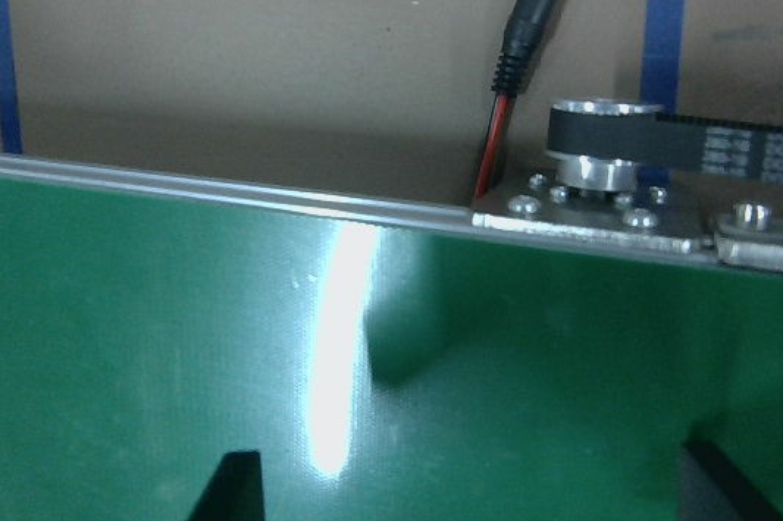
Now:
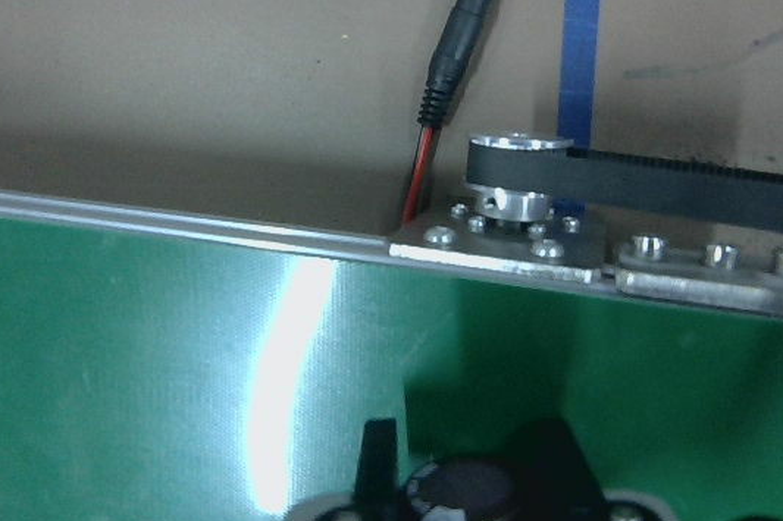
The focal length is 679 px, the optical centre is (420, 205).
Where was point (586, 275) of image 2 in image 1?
[685, 245]
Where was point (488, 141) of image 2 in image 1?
[572, 106]
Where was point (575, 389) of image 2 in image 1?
[669, 366]
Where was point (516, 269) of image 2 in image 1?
[608, 239]
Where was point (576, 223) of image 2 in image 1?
[663, 194]
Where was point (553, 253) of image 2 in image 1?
[646, 222]
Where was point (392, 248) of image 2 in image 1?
[475, 218]
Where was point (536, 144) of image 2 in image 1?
[625, 109]
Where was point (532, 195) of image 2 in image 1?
[618, 163]
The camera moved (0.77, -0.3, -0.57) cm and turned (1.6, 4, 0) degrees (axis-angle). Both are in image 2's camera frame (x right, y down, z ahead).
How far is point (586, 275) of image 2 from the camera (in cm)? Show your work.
Match in image 1: (685, 245)
Lens distortion: small
Corrected for the turn = (685, 245) rotated by (-1.6, -4, 0) degrees = (632, 263)
Disparity in x = 632 − 586 = 46 px
Pixels from centre = 632 − 420 = 212 px
Depth = (focal length × move right − pixels from centre × move ahead) ÷ disparity = (679 × 0.77 − 212 × (-0.57)) ÷ 46 = (522.83 − (-120.84)) ÷ 46 = 643.67 ÷ 46 = 14.0 cm
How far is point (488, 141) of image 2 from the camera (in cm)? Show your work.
Match in image 1: (572, 106)
Lens distortion: small
Corrected for the turn = (572, 106) rotated by (-1.6, -4, 0) degrees = (522, 126)
Disparity in x = 522 − 488 = 34 px
Pixels from centre = 522 − 420 = 102 px
Depth = (focal length × move right − pixels from centre × move ahead) ÷ disparity = (679 × 0.77 − 102 × (-0.57)) ÷ 34 = (522.83 − (-58.14)) ÷ 34 = 580.97 ÷ 34 = 17.1 cm
